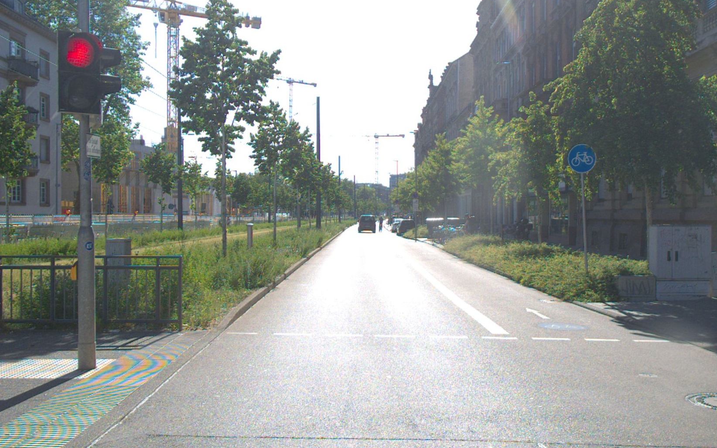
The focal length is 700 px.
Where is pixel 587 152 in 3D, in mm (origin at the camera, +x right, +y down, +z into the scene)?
(4938, -1467, 15045)

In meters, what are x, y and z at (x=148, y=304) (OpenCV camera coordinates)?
(-3.40, 1.24, 11.52)

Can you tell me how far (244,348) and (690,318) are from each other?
280 inches

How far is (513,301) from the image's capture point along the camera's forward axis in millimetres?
13878

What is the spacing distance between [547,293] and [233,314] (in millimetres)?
7899

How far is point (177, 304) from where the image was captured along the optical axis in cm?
1007

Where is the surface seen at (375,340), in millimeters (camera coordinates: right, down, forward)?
(217, 1423, 9077)

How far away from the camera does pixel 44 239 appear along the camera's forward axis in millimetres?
27628

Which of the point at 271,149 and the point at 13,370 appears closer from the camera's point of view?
the point at 13,370

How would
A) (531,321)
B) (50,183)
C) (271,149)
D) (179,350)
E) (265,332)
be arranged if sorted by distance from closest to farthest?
(179,350) < (265,332) < (531,321) < (271,149) < (50,183)

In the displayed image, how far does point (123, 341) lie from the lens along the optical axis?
8.60 m

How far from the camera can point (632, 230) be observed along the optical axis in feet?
89.8

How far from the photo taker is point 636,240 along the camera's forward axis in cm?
2681

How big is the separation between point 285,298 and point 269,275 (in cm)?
200

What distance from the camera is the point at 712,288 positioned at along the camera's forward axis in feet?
46.8

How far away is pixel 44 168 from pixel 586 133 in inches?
1942

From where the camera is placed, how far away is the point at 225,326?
9861 mm

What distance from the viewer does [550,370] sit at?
292 inches

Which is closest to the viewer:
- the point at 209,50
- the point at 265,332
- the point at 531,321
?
the point at 265,332

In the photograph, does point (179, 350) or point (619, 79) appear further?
point (619, 79)

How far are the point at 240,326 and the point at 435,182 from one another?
47554 mm

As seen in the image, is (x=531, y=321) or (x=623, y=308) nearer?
(x=531, y=321)

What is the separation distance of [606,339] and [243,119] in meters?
9.76
